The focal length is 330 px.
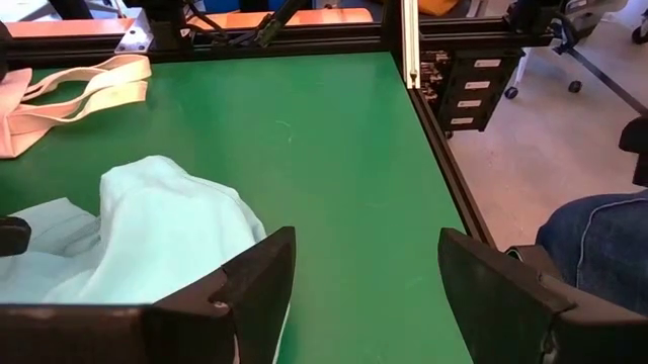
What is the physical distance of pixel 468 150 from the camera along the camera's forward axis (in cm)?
151.1

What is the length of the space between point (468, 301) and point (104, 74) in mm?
516

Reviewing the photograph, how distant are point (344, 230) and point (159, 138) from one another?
266 mm

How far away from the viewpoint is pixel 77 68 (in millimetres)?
461

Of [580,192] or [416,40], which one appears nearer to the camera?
[416,40]

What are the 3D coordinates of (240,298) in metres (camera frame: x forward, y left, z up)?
(0.062, 0.016, -0.022)

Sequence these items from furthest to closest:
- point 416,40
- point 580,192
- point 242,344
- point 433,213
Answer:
point 580,192 > point 416,40 > point 433,213 > point 242,344

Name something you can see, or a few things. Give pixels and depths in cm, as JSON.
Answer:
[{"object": "seated person", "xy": [597, 238], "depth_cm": 35.9}]

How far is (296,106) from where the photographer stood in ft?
1.490

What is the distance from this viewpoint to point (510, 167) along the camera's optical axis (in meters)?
1.442

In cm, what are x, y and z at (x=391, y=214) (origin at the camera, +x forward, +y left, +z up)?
(34.1, -6.7, -3.1)

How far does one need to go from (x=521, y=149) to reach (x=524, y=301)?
1707mm

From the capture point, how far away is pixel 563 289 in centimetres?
6.5

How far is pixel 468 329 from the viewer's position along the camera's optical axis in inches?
3.33

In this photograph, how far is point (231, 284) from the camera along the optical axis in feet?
0.218

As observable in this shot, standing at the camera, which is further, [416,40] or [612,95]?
[612,95]

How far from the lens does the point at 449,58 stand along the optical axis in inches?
22.55

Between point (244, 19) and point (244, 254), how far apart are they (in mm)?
622
